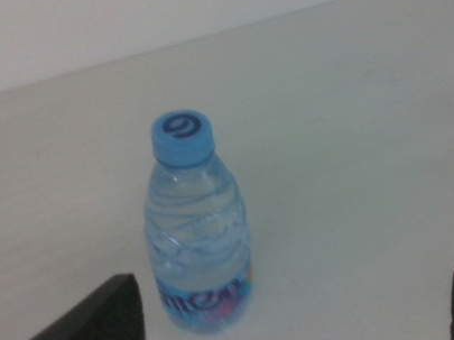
Please report the left/right offset of the bottle at (194,226) from the gripper.
A: left by 5.7cm
B: right by 5.7cm

A

How far does the hand need to go straight ahead to be even with the bottle at (194,226)?
A: 11.0cm
B: 16.4cm

B

